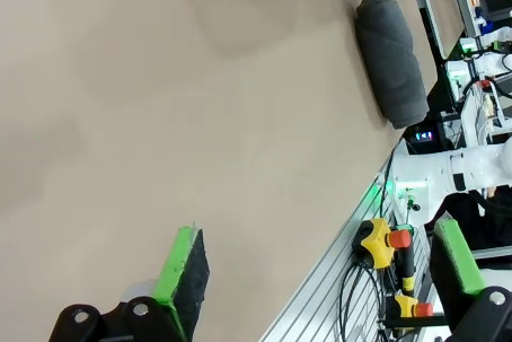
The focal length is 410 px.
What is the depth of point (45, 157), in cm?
19.4
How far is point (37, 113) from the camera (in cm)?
19.4
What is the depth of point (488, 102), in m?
2.848
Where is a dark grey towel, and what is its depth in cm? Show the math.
Pixel: (385, 40)
Edge pixels: (367, 68), (413, 53)
Span in the image = √((413 - 367)² + (68 - 53)²) = 48 px
Actual span ≈ 7.6 cm
Distance = focal length · actual span / span in the image = 410 · 7.6 / 48 = 64.9 cm
